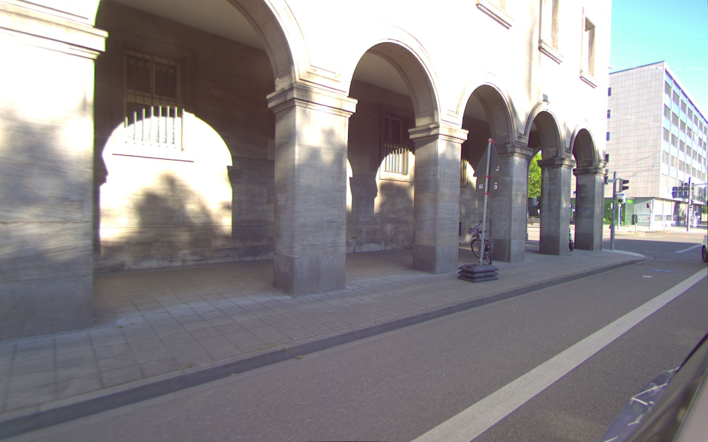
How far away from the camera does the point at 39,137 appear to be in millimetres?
3932

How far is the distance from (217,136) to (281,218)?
3452 mm

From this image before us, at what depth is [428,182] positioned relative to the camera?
863cm

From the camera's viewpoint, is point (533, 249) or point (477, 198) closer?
point (533, 249)

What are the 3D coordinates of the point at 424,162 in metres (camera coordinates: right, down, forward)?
(1.79, -1.24, 8.72)

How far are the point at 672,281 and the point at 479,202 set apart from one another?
7660 millimetres

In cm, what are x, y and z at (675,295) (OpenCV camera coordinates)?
(632, 147, 708)

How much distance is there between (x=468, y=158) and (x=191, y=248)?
1137 centimetres

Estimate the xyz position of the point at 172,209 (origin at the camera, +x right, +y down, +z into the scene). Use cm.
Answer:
(-385, -17, 800)

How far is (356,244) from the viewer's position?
11.4 m

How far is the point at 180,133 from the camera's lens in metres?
8.27

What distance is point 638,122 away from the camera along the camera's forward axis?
176 ft

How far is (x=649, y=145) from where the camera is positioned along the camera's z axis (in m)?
52.6

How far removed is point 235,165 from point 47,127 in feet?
16.2

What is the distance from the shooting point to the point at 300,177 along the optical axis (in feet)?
19.8

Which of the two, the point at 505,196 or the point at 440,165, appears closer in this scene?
the point at 440,165

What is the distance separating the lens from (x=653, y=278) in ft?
30.1

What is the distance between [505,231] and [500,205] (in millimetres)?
760

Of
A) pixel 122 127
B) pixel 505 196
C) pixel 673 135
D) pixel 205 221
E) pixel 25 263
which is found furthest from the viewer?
pixel 673 135

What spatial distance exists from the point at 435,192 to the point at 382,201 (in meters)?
3.73

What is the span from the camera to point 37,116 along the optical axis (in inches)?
153

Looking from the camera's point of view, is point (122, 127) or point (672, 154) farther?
point (672, 154)

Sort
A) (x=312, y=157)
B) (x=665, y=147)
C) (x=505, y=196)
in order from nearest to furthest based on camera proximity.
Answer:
(x=312, y=157), (x=505, y=196), (x=665, y=147)
